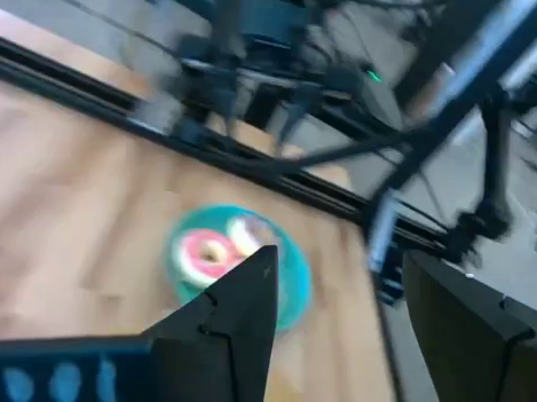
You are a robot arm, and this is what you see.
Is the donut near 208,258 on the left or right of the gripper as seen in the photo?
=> left
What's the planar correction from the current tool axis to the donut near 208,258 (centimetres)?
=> left by 14 centimetres, down by 17 centimetres
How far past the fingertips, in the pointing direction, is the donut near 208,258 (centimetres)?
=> ~32 centimetres
